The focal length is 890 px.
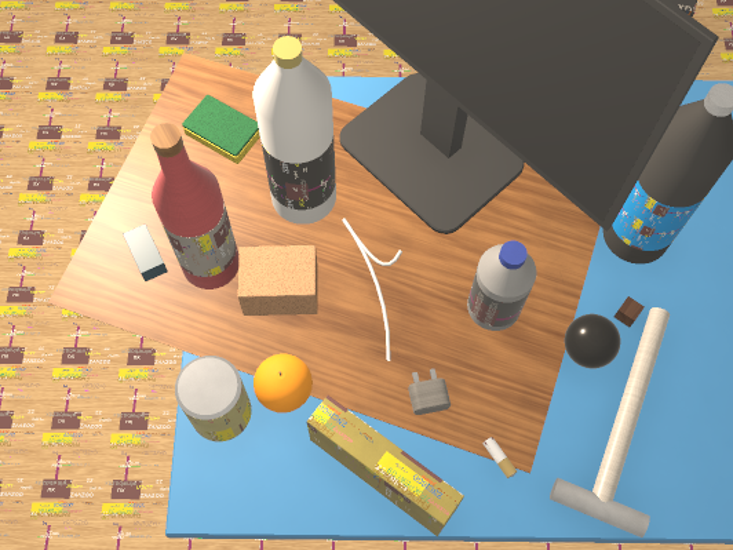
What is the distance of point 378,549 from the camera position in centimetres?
189.4

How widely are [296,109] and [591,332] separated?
0.433 meters

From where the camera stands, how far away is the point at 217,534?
1.022m

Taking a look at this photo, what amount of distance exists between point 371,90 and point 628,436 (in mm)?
592

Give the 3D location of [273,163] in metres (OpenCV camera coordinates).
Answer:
(-0.111, -0.133, 1.062)

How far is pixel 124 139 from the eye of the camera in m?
2.308

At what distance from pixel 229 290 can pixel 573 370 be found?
1.470ft

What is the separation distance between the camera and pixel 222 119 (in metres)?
1.221

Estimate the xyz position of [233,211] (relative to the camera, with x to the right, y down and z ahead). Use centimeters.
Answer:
(-17.9, -8.5, 119.2)

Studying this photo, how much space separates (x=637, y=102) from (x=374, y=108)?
49.0 centimetres

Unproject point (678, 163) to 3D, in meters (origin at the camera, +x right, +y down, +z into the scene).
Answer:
(0.335, -0.120, 0.957)

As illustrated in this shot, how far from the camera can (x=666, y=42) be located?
0.751m

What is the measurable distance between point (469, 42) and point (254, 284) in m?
0.380

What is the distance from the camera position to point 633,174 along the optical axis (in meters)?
0.908

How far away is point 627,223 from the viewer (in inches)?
43.44

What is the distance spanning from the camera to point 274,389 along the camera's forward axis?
3.371 ft

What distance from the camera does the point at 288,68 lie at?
926mm
